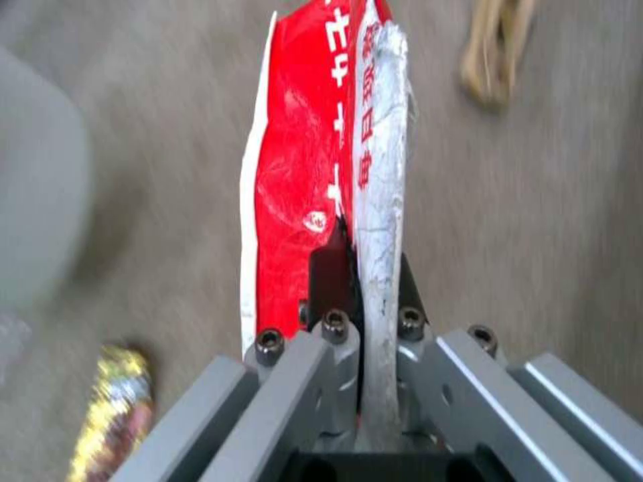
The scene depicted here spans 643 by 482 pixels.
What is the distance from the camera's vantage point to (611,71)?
45.0cm

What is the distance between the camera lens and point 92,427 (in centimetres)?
39.0

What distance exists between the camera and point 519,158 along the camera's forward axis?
432 millimetres

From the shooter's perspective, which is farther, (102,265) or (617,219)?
(102,265)

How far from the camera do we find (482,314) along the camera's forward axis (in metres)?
0.381

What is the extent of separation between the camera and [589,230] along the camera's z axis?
1.288ft

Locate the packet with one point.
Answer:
[321, 167]

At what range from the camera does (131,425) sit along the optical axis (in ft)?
1.265

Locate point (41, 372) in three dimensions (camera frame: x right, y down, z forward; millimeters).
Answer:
(-380, 132, 439)

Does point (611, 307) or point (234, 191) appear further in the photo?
point (234, 191)

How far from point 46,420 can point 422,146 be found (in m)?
0.564

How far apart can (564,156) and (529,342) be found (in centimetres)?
19.6

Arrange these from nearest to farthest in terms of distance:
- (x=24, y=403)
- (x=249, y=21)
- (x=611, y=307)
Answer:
(x=611, y=307)
(x=24, y=403)
(x=249, y=21)

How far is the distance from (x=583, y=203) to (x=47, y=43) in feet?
3.015

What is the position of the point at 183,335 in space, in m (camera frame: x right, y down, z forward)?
(-0.181, 0.091, 0.424)

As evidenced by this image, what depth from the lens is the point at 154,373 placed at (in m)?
0.414

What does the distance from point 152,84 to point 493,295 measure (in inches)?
23.07

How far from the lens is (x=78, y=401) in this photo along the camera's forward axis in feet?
1.380
